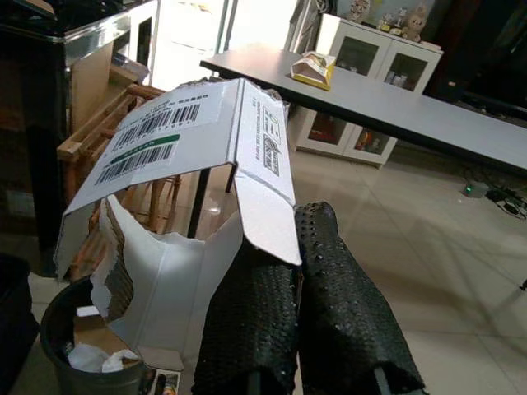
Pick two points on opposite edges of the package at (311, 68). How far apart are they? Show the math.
Physical span: about 10.3 cm
Edges: (293, 64), (332, 74)
Span in pixels = sqrt((332 - 293)^2 + (74 - 64)^2) = 40 px
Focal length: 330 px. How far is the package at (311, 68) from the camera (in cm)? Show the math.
Depth = focal length * physical span / span in pixels = 330 * 10.3 / 40 = 85.0 cm
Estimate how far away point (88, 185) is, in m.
0.101
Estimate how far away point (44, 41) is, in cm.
60.8
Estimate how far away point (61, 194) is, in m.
0.778
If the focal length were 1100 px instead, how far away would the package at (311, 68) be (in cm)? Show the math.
Depth = focal length * physical span / span in pixels = 1100 * 10.3 / 40 = 283.2 cm
